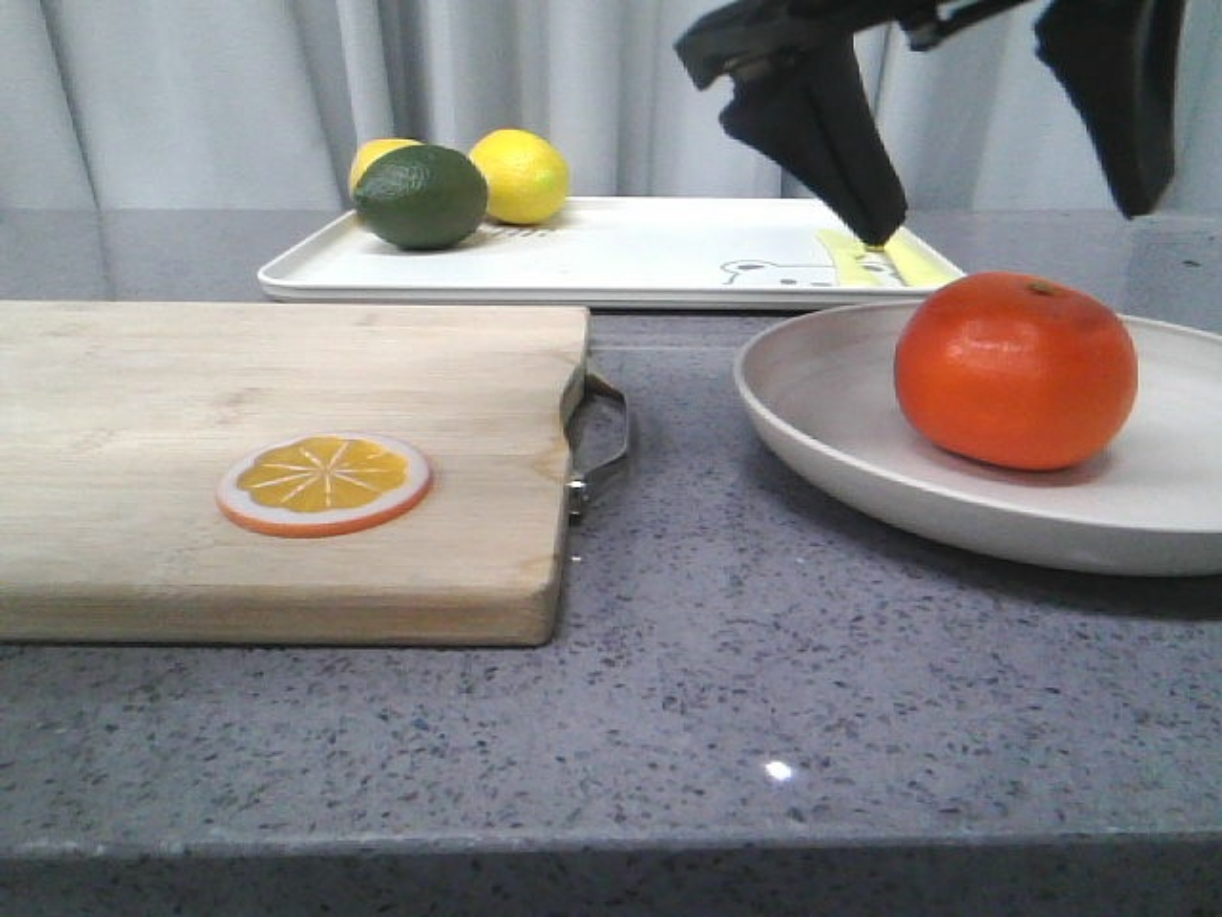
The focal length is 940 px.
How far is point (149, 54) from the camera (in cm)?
73.4
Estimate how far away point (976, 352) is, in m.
0.28
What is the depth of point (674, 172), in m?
0.77
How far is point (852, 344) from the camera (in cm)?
38.8
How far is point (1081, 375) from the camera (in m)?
0.27
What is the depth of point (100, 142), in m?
0.75
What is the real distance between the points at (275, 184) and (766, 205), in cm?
38.7
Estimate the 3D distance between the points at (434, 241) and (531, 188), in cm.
9.3
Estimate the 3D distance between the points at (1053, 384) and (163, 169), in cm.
72.0
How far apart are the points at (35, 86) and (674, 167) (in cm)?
49.2
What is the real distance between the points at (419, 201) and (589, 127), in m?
0.22
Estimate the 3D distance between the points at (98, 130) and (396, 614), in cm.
70.4
